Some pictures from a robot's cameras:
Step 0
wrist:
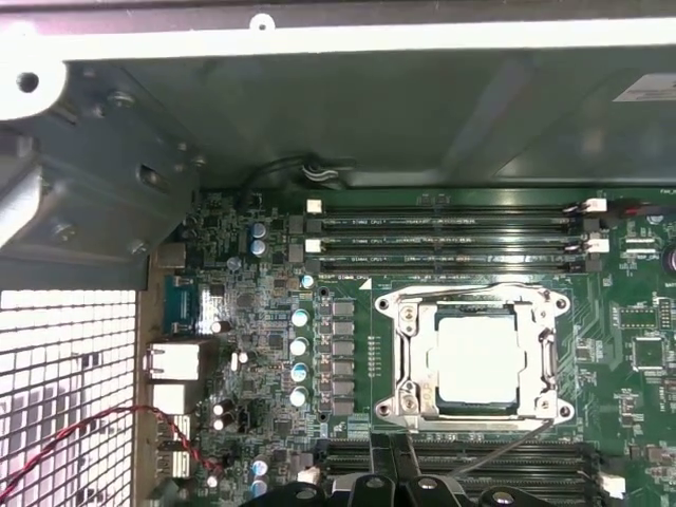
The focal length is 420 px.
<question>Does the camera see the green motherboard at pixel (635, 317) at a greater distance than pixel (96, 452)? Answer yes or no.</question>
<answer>Yes</answer>
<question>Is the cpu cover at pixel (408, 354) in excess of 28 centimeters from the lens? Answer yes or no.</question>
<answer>No</answer>
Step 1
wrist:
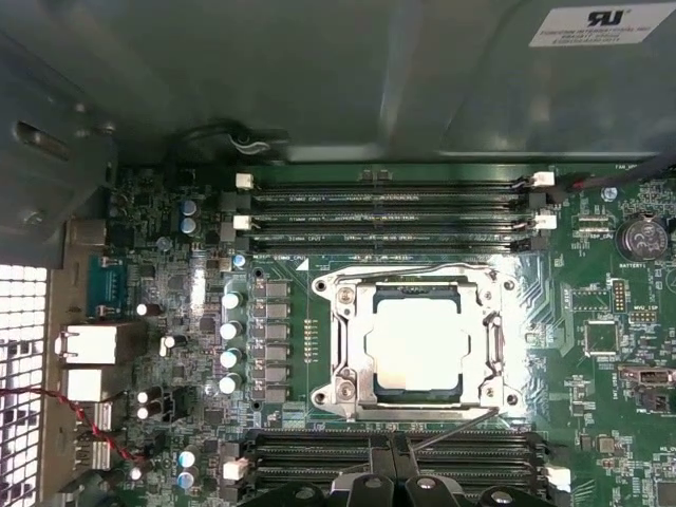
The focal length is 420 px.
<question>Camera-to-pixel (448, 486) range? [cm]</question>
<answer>10.5</answer>
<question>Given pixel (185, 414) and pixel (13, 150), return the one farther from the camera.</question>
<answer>pixel (185, 414)</answer>
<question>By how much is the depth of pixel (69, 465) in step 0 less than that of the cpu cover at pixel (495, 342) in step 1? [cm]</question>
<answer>5.3</answer>
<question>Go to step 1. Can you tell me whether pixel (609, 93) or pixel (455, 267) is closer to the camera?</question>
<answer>pixel (609, 93)</answer>
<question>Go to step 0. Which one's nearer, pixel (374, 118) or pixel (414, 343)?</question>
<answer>pixel (374, 118)</answer>
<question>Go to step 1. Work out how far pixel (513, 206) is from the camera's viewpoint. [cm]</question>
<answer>20.8</answer>
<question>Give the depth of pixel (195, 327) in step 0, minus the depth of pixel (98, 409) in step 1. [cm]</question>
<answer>3.1</answer>
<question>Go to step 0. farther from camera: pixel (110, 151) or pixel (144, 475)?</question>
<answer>pixel (144, 475)</answer>
